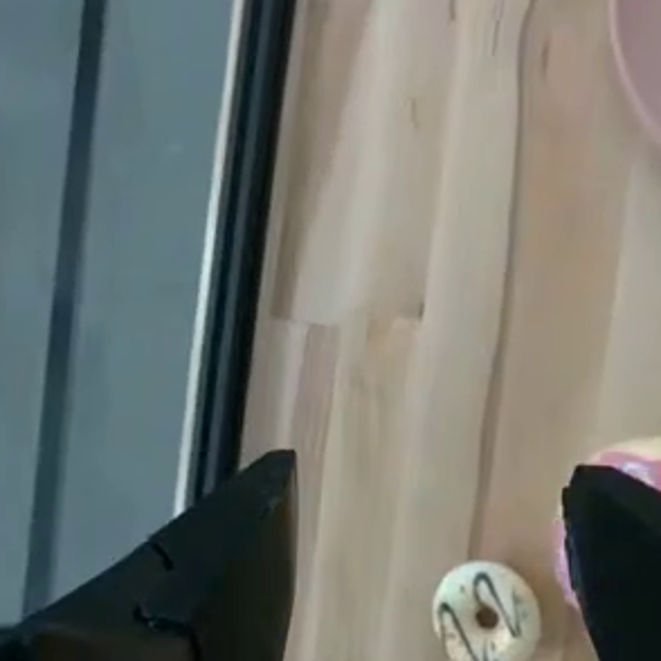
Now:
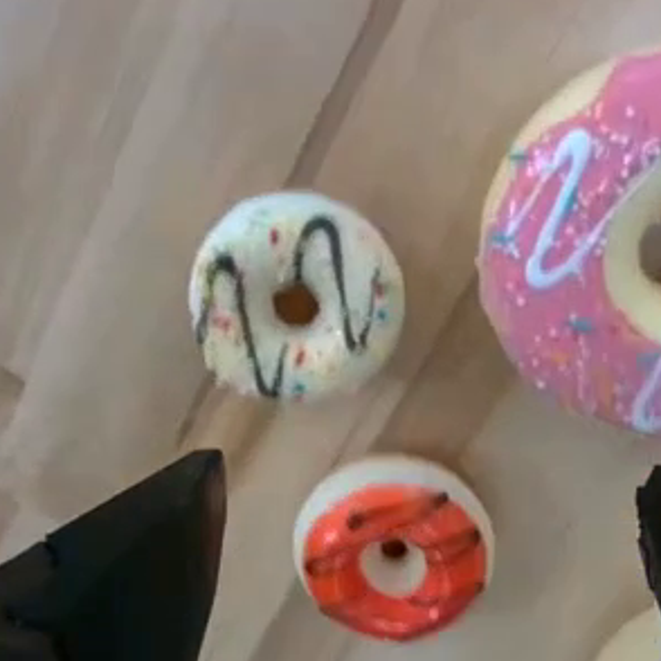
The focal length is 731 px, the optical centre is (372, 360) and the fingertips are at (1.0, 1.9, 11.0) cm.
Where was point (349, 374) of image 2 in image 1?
[519, 649]
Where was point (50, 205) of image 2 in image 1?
[366, 594]
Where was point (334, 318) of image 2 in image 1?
[502, 621]
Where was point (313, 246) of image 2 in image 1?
[481, 588]
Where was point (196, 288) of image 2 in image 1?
[436, 621]
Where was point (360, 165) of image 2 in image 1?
[498, 537]
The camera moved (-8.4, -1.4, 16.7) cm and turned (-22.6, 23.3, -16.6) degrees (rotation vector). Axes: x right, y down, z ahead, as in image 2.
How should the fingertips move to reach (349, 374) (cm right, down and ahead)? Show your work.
Same point in image 1: (519, 649)
Lens distortion: small
With the camera's turn undone = (519, 649) rotated by (22.6, -23.3, 16.6) degrees = (174, 334)
Shift in x = 174 − 349 = -175 px
Pixels from centre = 174 − 372 = -198 px
Depth = (focal length × move right − pixels from centre × move ahead) / shift = (731 × (-8.4) − (-198) × 16.7) / (-175) = (-6140.4 − (-3306.6)) / (-175) = -2833.8 / (-175) = 16.2 cm
Right of the camera = (x − centre x) × depth / focal length = (349 − 372) × 16.2 / 731 = -0.5 cm
Down from the camera = (y − centre y) × depth / focal length = (374 − 360) × 16.2 / 731 = 0.3 cm
From the fingertips = (right, down, depth) − fingertips = (-0.5, 0.3, 16.2) − (1.0, 1.9, 11.0) = (-1.5, -1.6, 5.2) cm
Would the fingertips close on that exact spot? no
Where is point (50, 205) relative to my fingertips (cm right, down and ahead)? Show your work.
Same point in image 1: (366, 594)
Lens distortion: too large to triangulate
Estimated depth ≈ 17.4 cm
Right of the camera = (x − centre x) × depth / focal length = (50 − 372) × 17.4 / 731 = -7.7 cm
Down from the camera = (y − centre y) × depth / focal length = (205 − 360) × 17.4 / 731 = -3.7 cm
From the fingertips = (right, down, depth) − fingertips = (-7.7, -3.7, 17.4) − (1.0, 1.9, 11.0) = (-8.7, -5.6, 6.4) cm
Would the fingertips close on that exact spot? no
